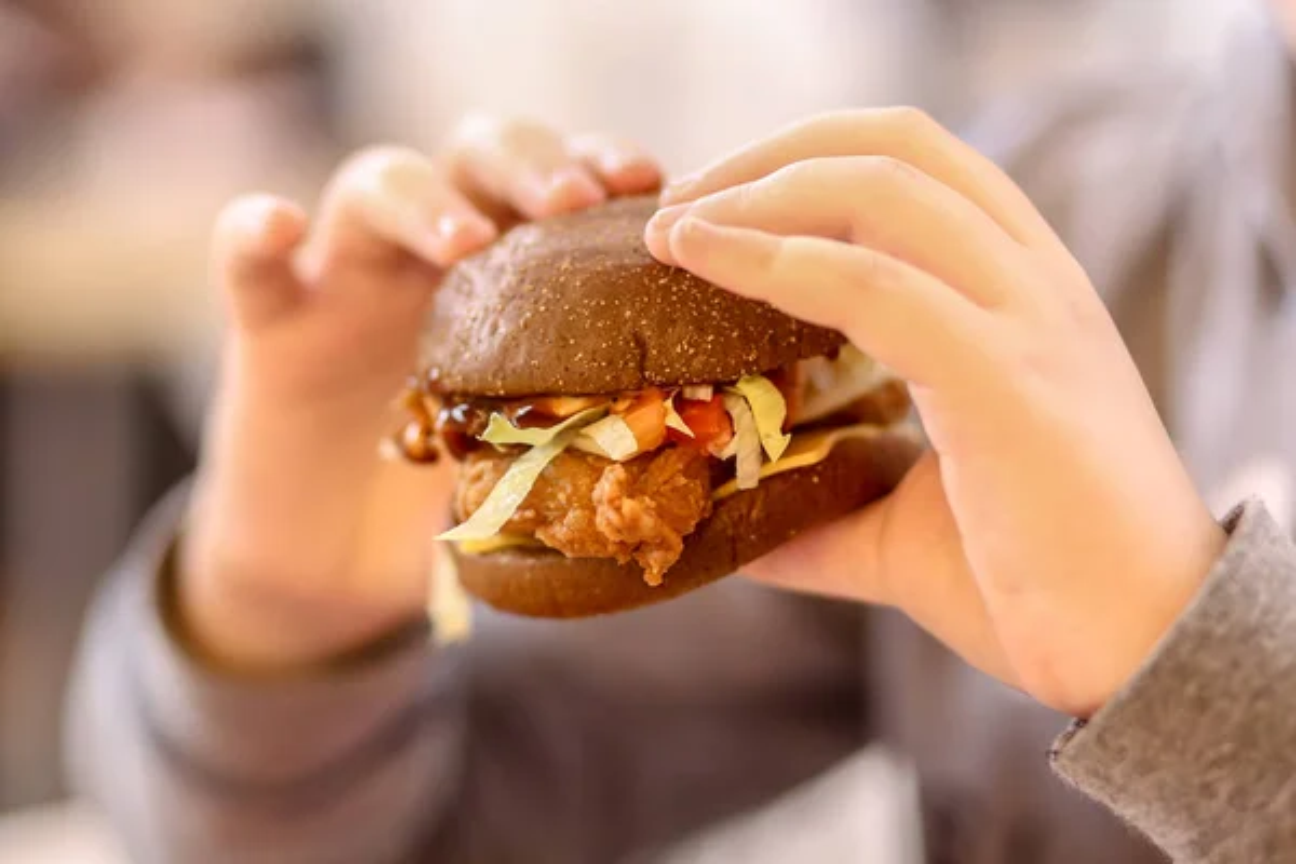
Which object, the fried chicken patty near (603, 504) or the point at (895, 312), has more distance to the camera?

The fried chicken patty near (603, 504)

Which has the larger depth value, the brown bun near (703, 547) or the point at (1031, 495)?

The brown bun near (703, 547)

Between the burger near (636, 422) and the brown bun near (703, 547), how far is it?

1.0 in

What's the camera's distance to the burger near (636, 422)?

13.5 in

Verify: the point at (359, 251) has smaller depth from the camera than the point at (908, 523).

No

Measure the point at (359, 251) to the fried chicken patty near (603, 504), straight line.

4.9 in

